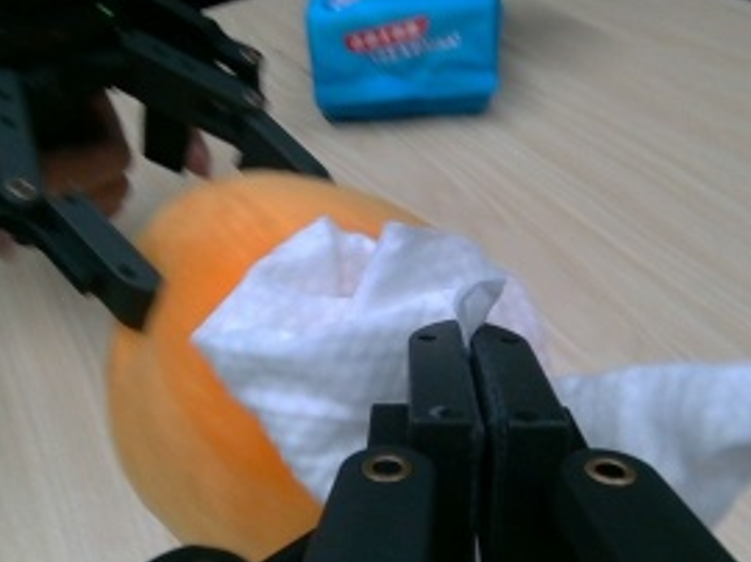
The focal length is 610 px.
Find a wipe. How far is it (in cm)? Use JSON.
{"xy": [401, 43], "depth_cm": 34.8}
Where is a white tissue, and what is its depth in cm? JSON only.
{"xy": [301, 338], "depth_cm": 10.6}
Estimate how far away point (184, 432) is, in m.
0.125
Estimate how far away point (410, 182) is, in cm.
33.8
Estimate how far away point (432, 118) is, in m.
0.382
